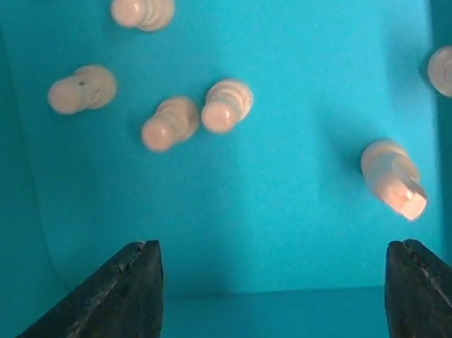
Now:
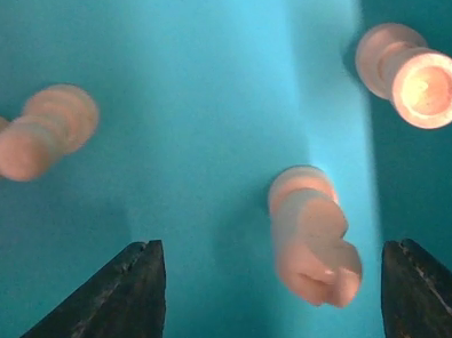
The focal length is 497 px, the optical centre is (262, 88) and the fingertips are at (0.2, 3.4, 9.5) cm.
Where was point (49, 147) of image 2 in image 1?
[235, 114]
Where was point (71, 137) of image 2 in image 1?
[241, 110]
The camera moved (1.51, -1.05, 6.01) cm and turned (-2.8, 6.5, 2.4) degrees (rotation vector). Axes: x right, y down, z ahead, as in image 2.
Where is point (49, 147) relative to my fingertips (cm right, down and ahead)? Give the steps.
Same point in image 1: (235, 114)
Lens distortion: small
With the camera's turn undone = (235, 114) rotated by (2.8, -6.5, -2.4) degrees = (179, 92)
Parallax in x = 179 − 49 = 130 px
Pixels from centre = 179 − 262 = -83 px
Depth = (focal length × move right − pixels from centre × move ahead) ÷ parallax = (497 × 1.51 − (-83) × 6.01) ÷ 130 = (750.47 − (-498.83)) ÷ 130 = 1249.3 ÷ 130 = 9.6 cm
Right of the camera = (x − centre x) × depth ÷ focal length = (49 − 262) × 9.6 ÷ 497 = -4.1 cm
Down from the camera = (y − centre y) × depth ÷ focal length = (147 − 88) × 9.6 ÷ 497 = 1.1 cm
Offset = (right, down, depth) − fingertips = (-4.1, 1.1, 9.6) − (0.2, 3.4, 9.5) = (-4.3, -2.3, 0.1) cm
Would the fingertips close on that exact spot? no
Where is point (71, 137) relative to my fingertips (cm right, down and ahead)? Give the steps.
Same point in image 1: (241, 110)
Lens distortion: small
With the camera's turn undone = (241, 110) rotated by (2.8, -6.5, -2.4) degrees = (184, 88)
Parallax in x = 184 − 71 = 113 px
Pixels from centre = 184 − 262 = -78 px
Depth = (focal length × move right − pixels from centre × move ahead) ÷ parallax = (497 × 1.51 − (-78) × 6.01) ÷ 113 = (750.47 − (-468.78)) ÷ 113 = 1219.25 ÷ 113 = 10.8 cm
Right of the camera = (x − centre x) × depth ÷ focal length = (71 − 262) × 10.8 ÷ 497 = -4.2 cm
Down from the camera = (y − centre y) × depth ÷ focal length = (137 − 88) × 10.8 ÷ 497 = 1.1 cm
Offset = (right, down, depth) − fingertips = (-4.2, 1.1, 10.8) − (0.2, 3.4, 9.5) = (-4.4, -2.3, 1.3) cm
Would the fingertips close on that exact spot? no
